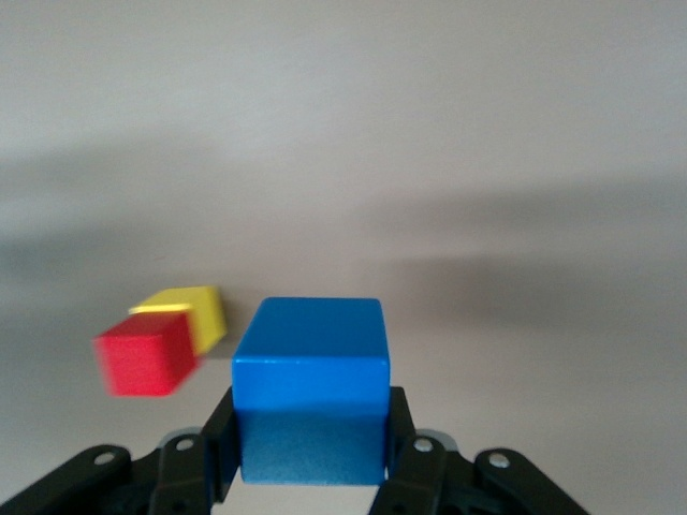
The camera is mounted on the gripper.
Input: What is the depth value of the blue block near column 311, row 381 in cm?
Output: 12.9 centimetres
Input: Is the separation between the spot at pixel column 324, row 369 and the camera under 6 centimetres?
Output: nope
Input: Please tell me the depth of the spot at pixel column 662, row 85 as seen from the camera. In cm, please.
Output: 28.6 centimetres
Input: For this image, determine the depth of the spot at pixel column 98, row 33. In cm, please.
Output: 33.4 centimetres
